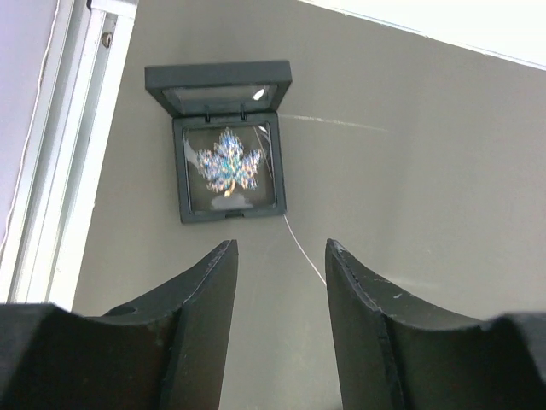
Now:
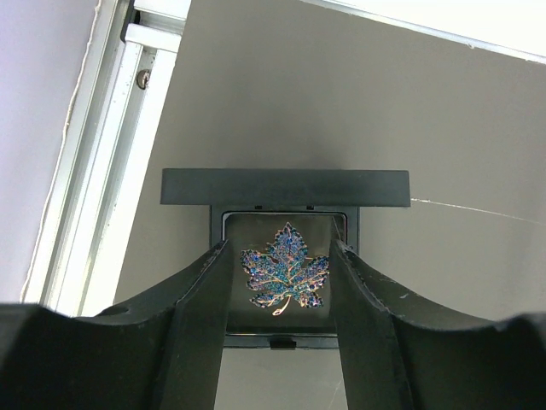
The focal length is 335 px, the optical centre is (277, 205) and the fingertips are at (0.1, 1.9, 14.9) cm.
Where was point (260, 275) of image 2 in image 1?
[212, 167]
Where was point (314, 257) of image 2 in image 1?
[248, 151]
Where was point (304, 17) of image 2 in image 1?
out of view
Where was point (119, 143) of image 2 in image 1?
[90, 90]
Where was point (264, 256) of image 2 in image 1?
[213, 153]
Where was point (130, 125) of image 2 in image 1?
[98, 75]
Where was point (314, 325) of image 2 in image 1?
[255, 202]
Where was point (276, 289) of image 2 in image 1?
[225, 177]
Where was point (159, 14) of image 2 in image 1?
out of view
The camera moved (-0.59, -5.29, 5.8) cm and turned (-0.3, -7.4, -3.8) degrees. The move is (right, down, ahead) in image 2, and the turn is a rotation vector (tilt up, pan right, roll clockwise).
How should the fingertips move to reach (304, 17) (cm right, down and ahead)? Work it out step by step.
Same point in image 1: out of view, so can't triangulate
Estimated depth ≈ 17.1 cm
Right of the camera = (x - centre x) × depth / focal length = (304 - 277) × 17.1 / 335 = 1.4 cm
Down from the camera = (y - centre y) × depth / focal length = (17 - 205) × 17.1 / 335 = -9.6 cm
Offset = (right, down, depth) - fingertips = (1.4, -9.6, 17.1) - (0.1, 1.9, 14.9) = (1.3, -11.5, 2.2) cm
Is that point where the fingertips would close? no
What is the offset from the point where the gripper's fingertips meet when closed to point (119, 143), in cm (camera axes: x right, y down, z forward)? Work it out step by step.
Same point in image 1: (90, 90)
Lens distortion: small
Without the rotation = (90, 90) rotated by (0.3, 7.4, 3.8) degrees = (150, 85)
Disparity in y = 85 - 143 = -58 px
Pixels from centre = 85 - 205 = -120 px
Depth = (focal length × move down - pixels from centre × move ahead) / disparity = (335 × (-5.29) - (-120) × 5.8) / (-58) = (-1772.15 - (-696)) / (-58) = -1076.15 / (-58) = 18.6 cm
Right of the camera = (x - centre x) × depth / focal length = (119 - 277) × 18.6 / 335 = -8.8 cm
Down from the camera = (y - centre y) × depth / focal length = (143 - 205) × 18.6 / 335 = -3.4 cm
Offset = (right, down, depth) - fingertips = (-8.8, -3.4, 18.6) - (0.1, 1.9, 14.9) = (-8.9, -5.3, 3.7) cm
Is that point where the fingertips would close? no
